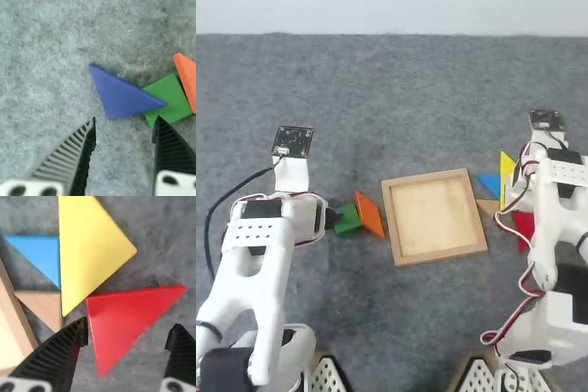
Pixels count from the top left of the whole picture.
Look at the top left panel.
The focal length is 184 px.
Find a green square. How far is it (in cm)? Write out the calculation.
Position in the image: (169, 104)
Edges: (155, 81), (172, 123)
Apparent size = √((172 - 155)² + (123 - 81)²) = 45 px
Actual size ≈ 3.6 cm
Distance from the camera = focal length × actual size / apparent size = 184 × 3.6 / 45 = 14.7 cm
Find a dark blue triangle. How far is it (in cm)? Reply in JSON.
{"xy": [120, 95], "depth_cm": 14.1}
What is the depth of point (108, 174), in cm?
16.3
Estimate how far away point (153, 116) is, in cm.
14.7
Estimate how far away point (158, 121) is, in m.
0.124
